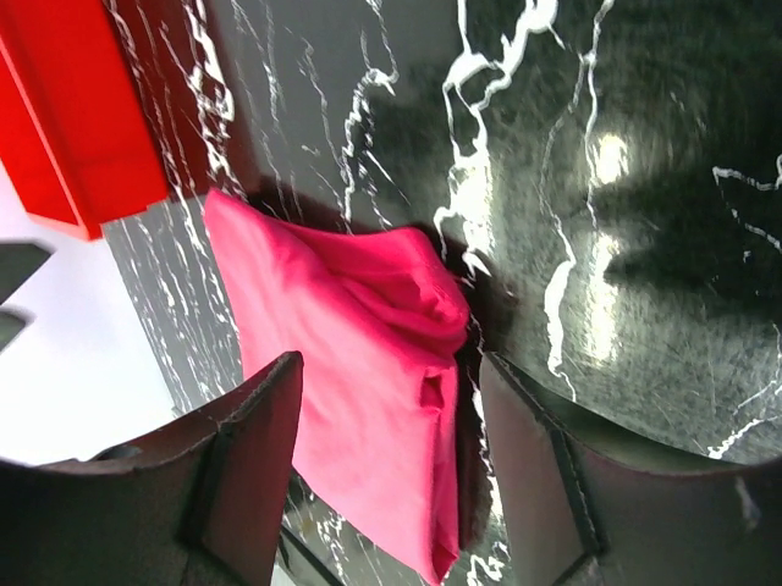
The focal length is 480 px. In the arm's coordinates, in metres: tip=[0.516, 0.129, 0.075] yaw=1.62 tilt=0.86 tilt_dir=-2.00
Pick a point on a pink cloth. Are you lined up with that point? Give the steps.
Pink cloth: at (373, 311)
Spot straight below the gripper: (507, 291)
Offset right in the image ≈ -0.045 m
Offset up in the image ≈ -0.016 m
Image right, in the arm's axes = (cos(yaw), sin(yaw)) = (cos(1.62), sin(1.62)) = (-0.049, 0.999)
Image up, in the arm's axes = (-sin(yaw), cos(yaw)) = (-0.999, -0.049)
Move = offset right × image right + offset up × image up = -0.045 × (-0.049, 0.999) + (-0.016) × (-0.999, -0.049) = (0.018, -0.044) m
New position = tip + move = (0.516, 0.129) + (0.018, -0.044) = (0.534, 0.085) m
Length of the move = √(0.018² + (-0.044)²) = 0.048 m
Lined up (within 0.02 m)? 0.048 ≥ 0.02, so no
